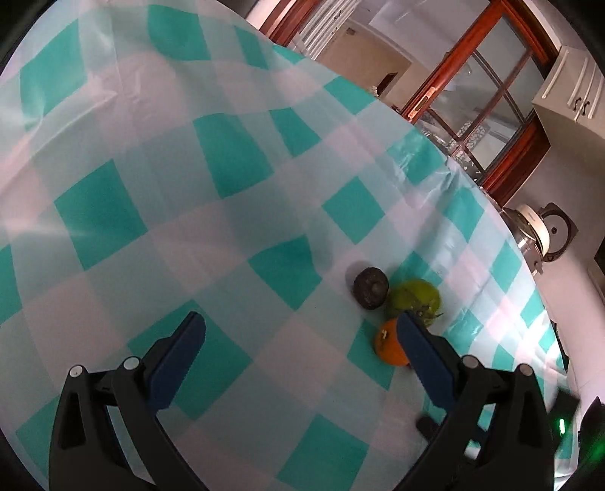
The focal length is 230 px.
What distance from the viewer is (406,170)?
24.6cm

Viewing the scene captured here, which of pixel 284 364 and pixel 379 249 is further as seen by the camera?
pixel 379 249

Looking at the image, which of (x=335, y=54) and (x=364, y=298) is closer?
(x=364, y=298)

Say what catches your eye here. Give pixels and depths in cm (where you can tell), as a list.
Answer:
- tablecloth [227,158]: 14.2 cm
- green light [562,426]
- metal pot [530,230]
- dark fruit [371,287]: 21.4 cm
- green fruit [415,299]: 20.1 cm

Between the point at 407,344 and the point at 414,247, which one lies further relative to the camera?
the point at 414,247

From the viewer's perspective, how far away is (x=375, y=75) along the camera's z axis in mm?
3229

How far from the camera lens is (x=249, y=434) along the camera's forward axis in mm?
97

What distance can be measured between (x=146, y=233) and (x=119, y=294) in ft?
0.152

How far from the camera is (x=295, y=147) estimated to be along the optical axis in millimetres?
230

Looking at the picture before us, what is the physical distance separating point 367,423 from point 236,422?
10.0cm

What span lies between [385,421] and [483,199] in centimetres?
27.7

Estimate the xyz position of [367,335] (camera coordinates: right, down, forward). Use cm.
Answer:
(6.1, 8.1, 20.1)

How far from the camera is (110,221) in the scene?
115mm

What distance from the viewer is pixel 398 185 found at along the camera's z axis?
25.2 cm

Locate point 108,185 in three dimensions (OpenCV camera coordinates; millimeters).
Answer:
(-121, -40, 104)

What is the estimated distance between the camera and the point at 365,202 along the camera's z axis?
0.253 m

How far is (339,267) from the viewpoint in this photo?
23.5 cm

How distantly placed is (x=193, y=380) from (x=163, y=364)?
0.052m
